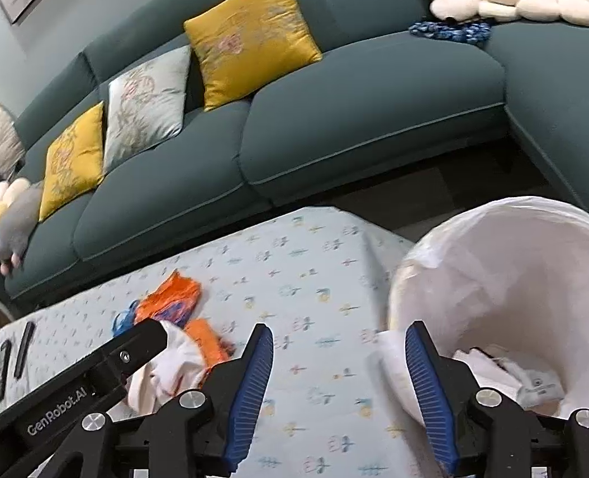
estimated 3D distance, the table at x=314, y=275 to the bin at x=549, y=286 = 29.5 centimetres
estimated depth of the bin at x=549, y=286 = 34.1 centimetres
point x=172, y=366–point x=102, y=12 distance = 164.3 centimetres
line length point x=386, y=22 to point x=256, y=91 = 51.6 centimetres
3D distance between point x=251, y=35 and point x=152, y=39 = 54.1 centimetres
